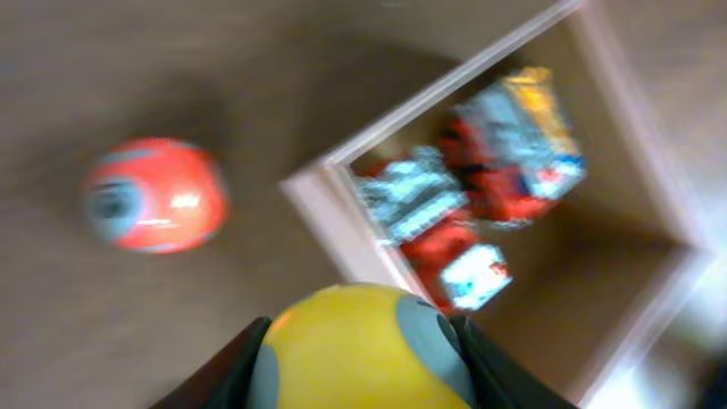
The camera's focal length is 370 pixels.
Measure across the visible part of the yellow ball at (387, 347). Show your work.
Physical size ≈ 4.1 cm
Opposite edges: (261, 347), (458, 347)
Size in the image = 458 − 261 = 197 px
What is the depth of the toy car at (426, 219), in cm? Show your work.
Physical size ≈ 9.2 cm
Opposite edges: (391, 162), (480, 306)
Size in the image = √((480 − 391)² + (306 − 162)²) = 169 px
Depth = focal length × physical size ÷ size in the image = 370 × 9.2 ÷ 169 = 20.1 cm
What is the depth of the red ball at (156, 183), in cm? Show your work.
Physical size ≈ 5.6 cm
Opposite edges: (156, 138), (156, 252)
Size in the image = 252 − 138 = 114 px
Depth = focal length × physical size ÷ size in the image = 370 × 5.6 ÷ 114 = 18.2 cm
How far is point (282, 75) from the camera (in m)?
0.250
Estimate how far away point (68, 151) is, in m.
0.203
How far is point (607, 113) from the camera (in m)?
0.236
